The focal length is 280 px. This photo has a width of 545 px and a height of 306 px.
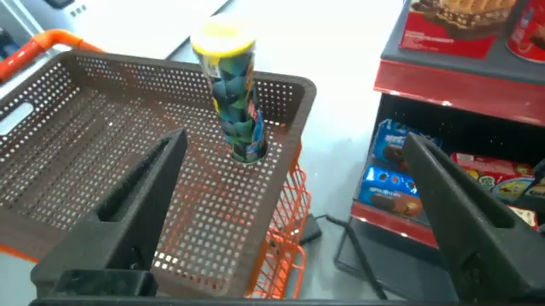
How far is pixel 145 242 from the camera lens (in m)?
0.089

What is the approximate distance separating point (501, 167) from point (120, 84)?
0.801 metres

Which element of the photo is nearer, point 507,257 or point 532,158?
point 507,257

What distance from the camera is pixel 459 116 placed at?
644 millimetres

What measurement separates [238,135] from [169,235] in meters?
0.171

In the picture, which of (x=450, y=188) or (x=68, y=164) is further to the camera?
(x=68, y=164)

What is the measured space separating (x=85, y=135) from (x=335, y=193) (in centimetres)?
100.5

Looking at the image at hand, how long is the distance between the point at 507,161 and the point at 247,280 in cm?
62.0

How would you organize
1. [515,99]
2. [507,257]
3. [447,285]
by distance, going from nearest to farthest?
[507,257], [515,99], [447,285]

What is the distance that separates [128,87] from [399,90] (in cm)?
49.6

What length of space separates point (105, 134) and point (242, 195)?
11.54 inches

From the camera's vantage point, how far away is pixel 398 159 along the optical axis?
683 mm

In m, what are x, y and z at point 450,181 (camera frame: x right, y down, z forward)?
(0.061, 0.009, 0.096)

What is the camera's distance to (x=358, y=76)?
1.671 meters

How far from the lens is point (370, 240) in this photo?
1015 mm

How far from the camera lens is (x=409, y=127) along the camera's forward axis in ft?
2.355

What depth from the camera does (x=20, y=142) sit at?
1.642ft

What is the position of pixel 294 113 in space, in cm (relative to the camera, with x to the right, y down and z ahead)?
(3.4, -7.1, 45.4)

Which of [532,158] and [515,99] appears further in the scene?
[532,158]

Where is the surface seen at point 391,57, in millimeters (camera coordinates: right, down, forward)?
(147, -124, 345)

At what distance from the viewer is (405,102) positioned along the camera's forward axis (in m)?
0.688

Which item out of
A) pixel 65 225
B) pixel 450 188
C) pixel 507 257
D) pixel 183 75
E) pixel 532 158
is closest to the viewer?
pixel 507 257

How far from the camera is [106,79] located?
55.5 centimetres
